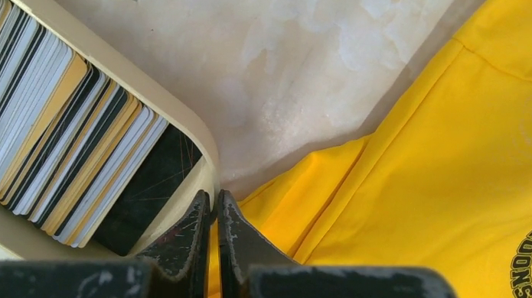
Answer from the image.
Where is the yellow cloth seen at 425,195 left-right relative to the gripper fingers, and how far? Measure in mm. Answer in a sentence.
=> The side-to-side move that centers the gripper on the yellow cloth seen at 425,195 is 101 mm to the right.
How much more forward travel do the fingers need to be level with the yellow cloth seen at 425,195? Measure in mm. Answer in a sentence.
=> Moving straight along its axis, the tool tip reaches the level of the yellow cloth seen at 425,195 after 6 mm.
